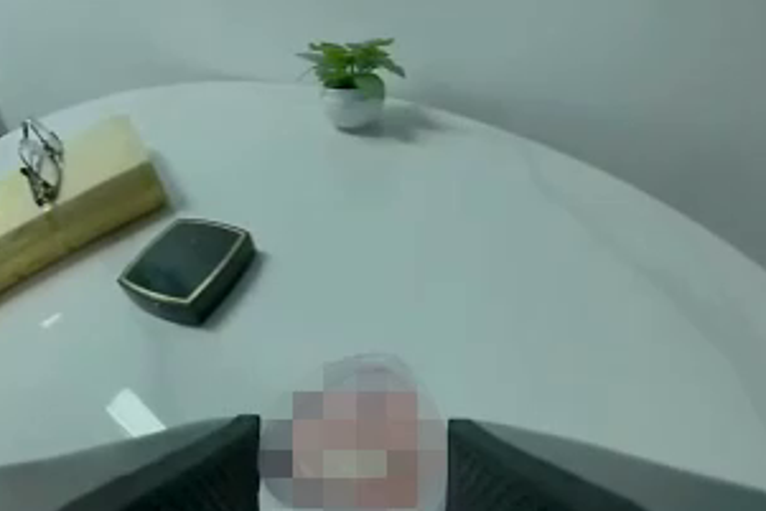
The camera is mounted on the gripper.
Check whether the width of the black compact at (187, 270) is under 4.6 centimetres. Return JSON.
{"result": false}
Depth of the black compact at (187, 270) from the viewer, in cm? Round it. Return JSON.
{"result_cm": 21}
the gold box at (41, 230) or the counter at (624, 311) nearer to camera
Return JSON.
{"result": "counter"}
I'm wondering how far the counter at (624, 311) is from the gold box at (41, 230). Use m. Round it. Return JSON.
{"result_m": 0.39}
